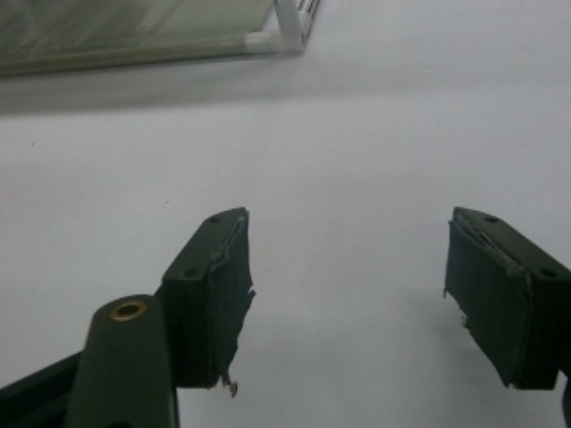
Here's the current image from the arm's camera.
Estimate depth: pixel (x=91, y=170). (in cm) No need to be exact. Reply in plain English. Pixel (x=91, y=170) has a depth from the camera of 21cm.
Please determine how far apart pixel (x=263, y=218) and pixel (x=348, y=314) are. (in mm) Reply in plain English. The distance from pixel (x=263, y=218) to pixel (x=348, y=314) is 54mm.
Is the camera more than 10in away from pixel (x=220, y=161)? No
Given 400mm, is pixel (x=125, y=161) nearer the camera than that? Yes
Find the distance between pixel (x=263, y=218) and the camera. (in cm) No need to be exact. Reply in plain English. Looking through the camera, pixel (x=263, y=218) is about 16cm away.
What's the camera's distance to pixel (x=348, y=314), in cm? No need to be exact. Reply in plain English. The depth of pixel (x=348, y=314) is 13cm.
